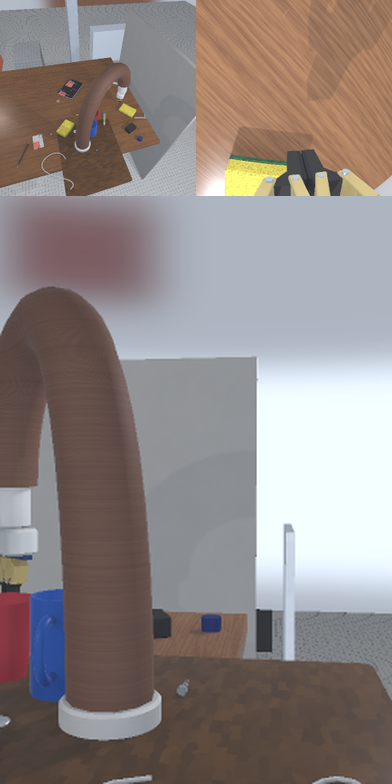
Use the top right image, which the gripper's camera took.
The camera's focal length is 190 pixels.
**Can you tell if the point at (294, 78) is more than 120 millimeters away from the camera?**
yes

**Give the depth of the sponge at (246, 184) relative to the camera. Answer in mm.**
About 154 millimeters.

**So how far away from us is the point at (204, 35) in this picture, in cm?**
13.8 centimeters.

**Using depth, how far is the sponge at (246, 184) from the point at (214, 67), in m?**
Just about 0.105 meters.

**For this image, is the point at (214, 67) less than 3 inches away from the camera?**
no

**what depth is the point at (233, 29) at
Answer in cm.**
13.9 centimeters or so.

